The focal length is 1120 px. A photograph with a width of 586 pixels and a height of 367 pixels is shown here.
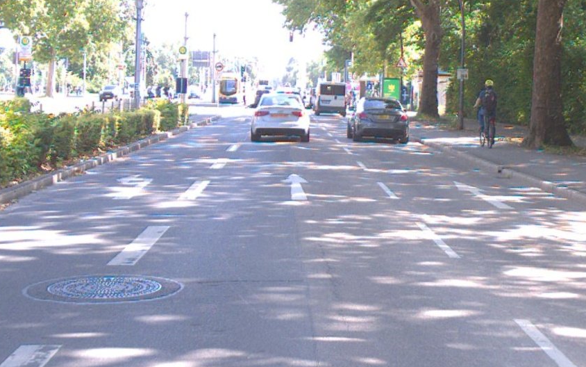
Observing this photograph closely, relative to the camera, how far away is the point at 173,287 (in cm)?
860

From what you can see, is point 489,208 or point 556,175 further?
point 556,175

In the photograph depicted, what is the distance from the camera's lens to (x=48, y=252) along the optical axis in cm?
1052

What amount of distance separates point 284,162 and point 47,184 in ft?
21.4

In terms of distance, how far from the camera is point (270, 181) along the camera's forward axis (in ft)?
60.4

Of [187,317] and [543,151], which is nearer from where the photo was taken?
[187,317]

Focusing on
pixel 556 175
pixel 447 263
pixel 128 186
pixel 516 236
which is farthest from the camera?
pixel 556 175

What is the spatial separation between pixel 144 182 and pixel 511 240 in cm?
785

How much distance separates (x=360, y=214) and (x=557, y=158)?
477 inches

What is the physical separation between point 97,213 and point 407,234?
13.4ft

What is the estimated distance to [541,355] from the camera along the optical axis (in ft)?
21.9

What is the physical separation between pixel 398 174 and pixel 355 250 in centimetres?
1032

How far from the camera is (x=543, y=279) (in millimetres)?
9504

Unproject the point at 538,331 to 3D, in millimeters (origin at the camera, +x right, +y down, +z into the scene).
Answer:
(1607, 922, 7394)

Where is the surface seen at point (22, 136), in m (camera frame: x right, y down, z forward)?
(-4.32, -0.72, 18.05)

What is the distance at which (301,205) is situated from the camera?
1477 centimetres

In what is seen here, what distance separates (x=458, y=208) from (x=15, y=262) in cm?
705

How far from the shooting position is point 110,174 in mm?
20070

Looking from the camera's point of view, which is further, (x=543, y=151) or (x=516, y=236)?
(x=543, y=151)

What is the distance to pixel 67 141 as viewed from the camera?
2227cm

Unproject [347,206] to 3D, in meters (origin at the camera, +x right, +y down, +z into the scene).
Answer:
(0.73, 0.29, 14.96)

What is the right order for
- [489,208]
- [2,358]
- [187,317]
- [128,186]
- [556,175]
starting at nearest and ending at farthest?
[2,358] → [187,317] → [489,208] → [128,186] → [556,175]

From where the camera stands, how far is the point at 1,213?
47.2 feet
